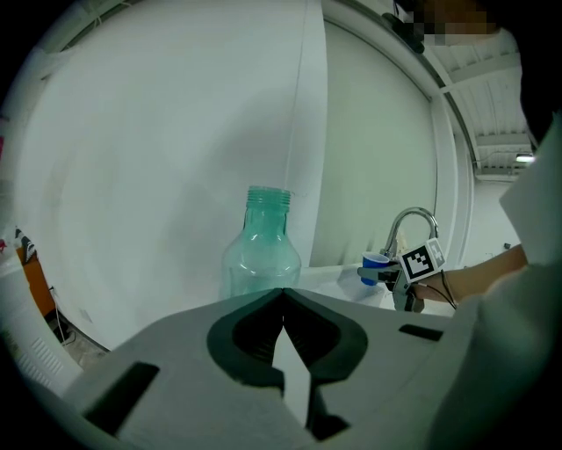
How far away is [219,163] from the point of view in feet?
0.865

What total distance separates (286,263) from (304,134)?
1.005 feet

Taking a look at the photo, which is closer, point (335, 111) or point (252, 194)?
point (252, 194)

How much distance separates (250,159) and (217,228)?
17.3 centimetres

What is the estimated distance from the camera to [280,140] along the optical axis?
285mm

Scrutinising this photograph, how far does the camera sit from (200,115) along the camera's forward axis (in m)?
0.232

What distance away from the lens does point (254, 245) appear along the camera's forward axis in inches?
6.79

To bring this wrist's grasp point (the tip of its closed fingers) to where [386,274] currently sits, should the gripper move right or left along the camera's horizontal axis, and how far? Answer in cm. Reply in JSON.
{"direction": "right", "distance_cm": 22.3}

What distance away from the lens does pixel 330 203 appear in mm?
491

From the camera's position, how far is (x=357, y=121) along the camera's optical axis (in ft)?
1.557

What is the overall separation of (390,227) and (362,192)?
12.10 inches

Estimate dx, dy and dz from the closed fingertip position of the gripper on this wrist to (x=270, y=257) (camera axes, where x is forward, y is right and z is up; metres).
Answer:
(0.065, -0.022, 0.008)

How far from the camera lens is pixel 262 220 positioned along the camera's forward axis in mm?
171

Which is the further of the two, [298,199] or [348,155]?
[348,155]

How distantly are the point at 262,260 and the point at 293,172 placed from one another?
0.224 meters

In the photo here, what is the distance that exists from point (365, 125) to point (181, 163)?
76.1cm

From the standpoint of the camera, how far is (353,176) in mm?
502

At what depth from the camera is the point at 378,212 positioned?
0.571 m

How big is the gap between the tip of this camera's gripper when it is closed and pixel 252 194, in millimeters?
119

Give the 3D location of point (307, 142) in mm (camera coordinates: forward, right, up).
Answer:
(300, 67, 204)

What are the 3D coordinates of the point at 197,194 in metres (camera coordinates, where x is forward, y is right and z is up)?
(0.263, -0.188, 0.065)

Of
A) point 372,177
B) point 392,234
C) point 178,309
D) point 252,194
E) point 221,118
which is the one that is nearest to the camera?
point 252,194

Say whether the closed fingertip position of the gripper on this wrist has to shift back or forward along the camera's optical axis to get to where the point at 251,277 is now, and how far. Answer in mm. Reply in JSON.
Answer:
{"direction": "forward", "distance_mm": 56}

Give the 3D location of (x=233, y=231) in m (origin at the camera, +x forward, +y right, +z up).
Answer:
(0.294, -0.111, -0.018)

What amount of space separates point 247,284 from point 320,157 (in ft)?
1.074

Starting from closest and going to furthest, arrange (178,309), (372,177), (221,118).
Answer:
(221,118) → (178,309) → (372,177)
